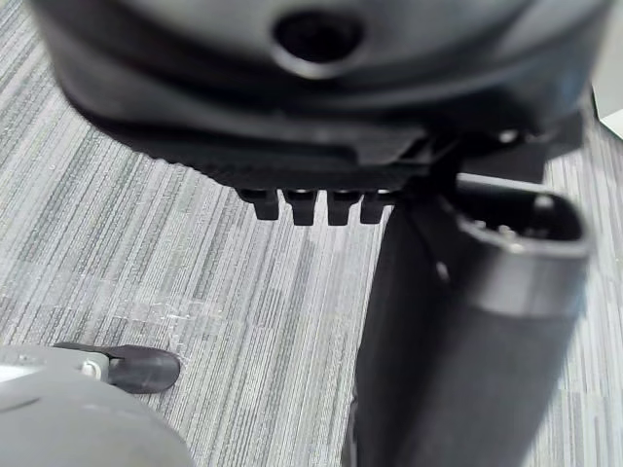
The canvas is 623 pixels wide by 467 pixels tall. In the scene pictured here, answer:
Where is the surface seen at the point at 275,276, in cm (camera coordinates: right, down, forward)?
(-10.1, 5.6, 60.9)

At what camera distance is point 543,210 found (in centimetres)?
4.8

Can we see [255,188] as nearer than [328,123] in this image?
No

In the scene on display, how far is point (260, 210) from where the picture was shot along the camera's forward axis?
12.7 centimetres

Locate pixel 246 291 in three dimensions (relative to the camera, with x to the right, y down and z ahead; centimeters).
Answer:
(-15.5, 8.3, 58.1)

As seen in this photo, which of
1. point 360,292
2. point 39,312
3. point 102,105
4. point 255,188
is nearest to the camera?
point 102,105

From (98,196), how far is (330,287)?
477 millimetres

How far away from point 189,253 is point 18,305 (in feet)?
0.864

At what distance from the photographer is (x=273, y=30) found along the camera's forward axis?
0.039 metres

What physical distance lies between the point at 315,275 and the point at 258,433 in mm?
321

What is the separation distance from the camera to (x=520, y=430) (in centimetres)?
5.0

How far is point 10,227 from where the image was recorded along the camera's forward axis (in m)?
0.468

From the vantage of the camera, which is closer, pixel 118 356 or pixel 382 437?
pixel 382 437

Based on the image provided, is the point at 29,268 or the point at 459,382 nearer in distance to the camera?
the point at 459,382

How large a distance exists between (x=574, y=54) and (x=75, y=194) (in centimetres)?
67.1

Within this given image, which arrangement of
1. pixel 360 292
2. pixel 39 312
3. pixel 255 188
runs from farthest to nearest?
pixel 360 292 → pixel 39 312 → pixel 255 188

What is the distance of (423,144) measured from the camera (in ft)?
0.171

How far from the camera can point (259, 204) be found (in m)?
0.119

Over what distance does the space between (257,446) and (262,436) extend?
0.017 meters

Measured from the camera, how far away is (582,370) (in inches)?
38.76

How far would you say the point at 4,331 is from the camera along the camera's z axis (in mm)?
443

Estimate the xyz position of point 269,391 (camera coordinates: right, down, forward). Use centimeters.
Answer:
(-10.7, 27.5, 56.5)

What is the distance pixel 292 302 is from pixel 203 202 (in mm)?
271
